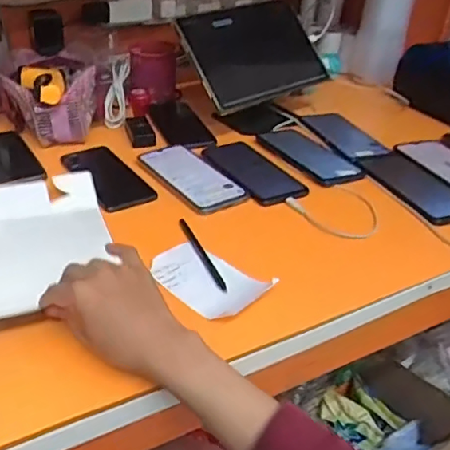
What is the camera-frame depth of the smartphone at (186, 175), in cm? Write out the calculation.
Edges: (139, 155), (247, 197)
Actual span across the view ≈ 15.8 cm
Span in the image = √((247 − 139)² + (197 − 155)²) = 116 px
Focal length ≈ 540 px
Depth = focal length × actual span ÷ span in the image = 540 × 15.8 ÷ 116 = 73.6 cm
